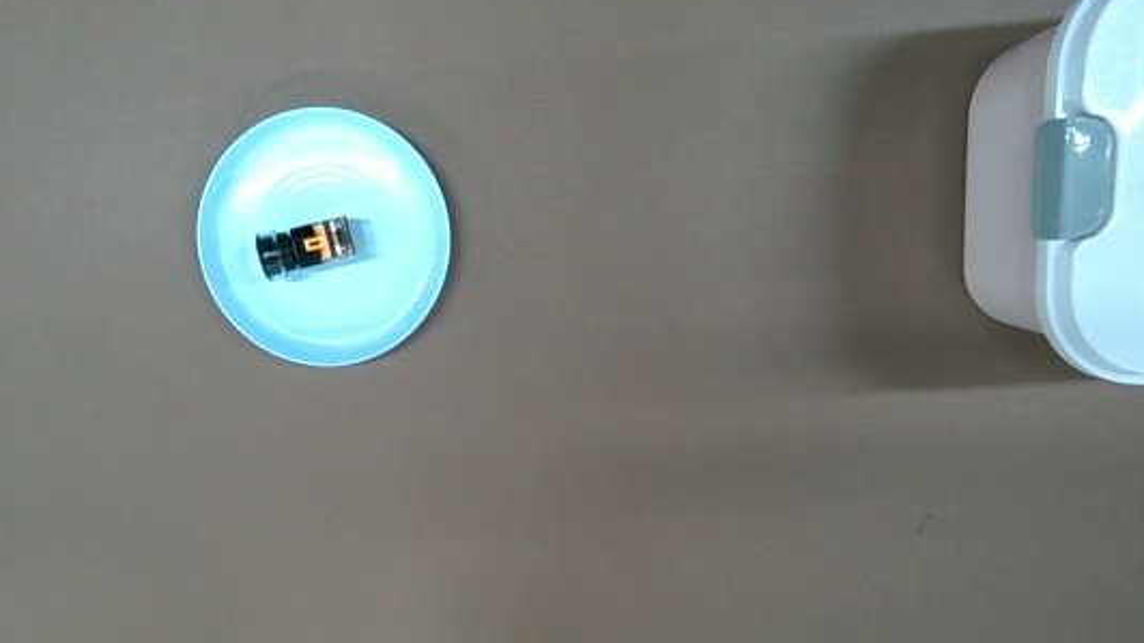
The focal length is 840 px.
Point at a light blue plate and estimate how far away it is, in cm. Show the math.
Pixel: (310, 164)
Edges: (323, 108), (323, 364)
Apparent size = 364 - 108 = 256 px
True size ≈ 18.4 cm
Depth = focal length * true size / apparent size = 840 * 18.4 / 256 = 60.4 cm
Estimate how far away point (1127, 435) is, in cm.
63.0
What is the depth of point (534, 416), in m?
0.641
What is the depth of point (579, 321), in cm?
62.6
